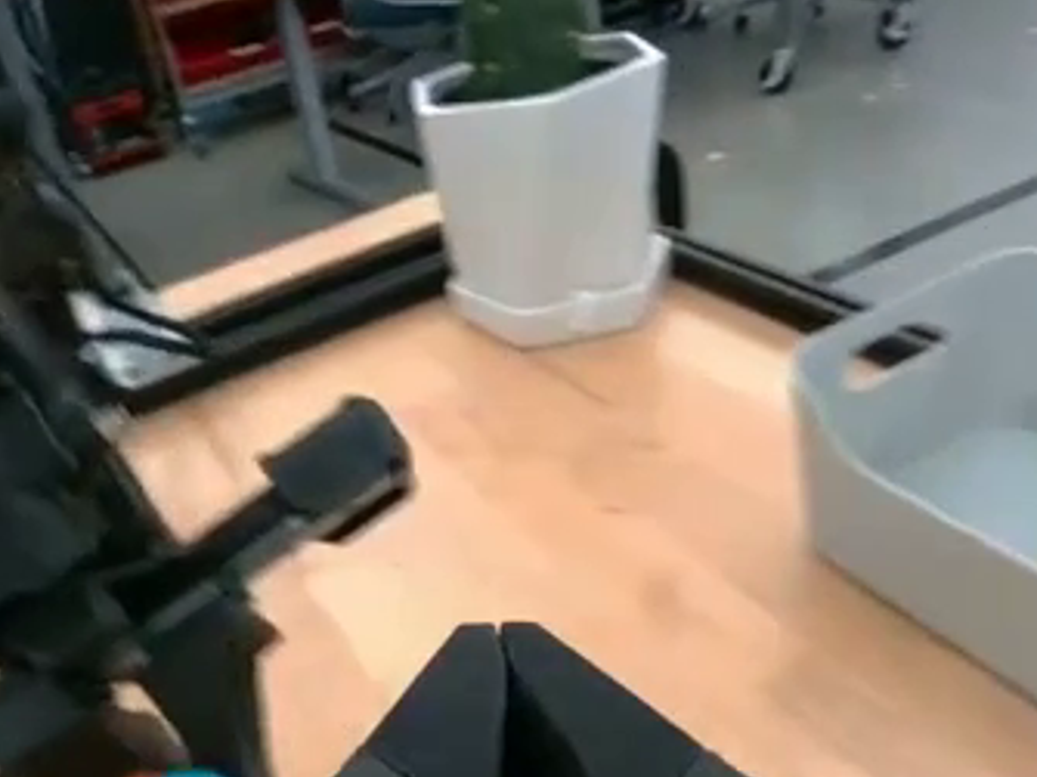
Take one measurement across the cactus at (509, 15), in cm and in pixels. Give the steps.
Real size ≈ 6.2 cm
Opposite edges: (462, 15), (586, 15)
Apparent size = 586 − 462 = 124 px
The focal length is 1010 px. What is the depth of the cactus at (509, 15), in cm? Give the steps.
Distance = focal length × real size ÷ apparent size = 1010 × 6.2 ÷ 124 = 50.5 cm
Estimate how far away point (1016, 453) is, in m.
0.407
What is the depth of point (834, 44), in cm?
361.7
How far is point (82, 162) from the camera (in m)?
3.633
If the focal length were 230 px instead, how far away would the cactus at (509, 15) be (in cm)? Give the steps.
Distance = focal length × real size ÷ apparent size = 230 × 6.2 ÷ 124 = 11.5 cm
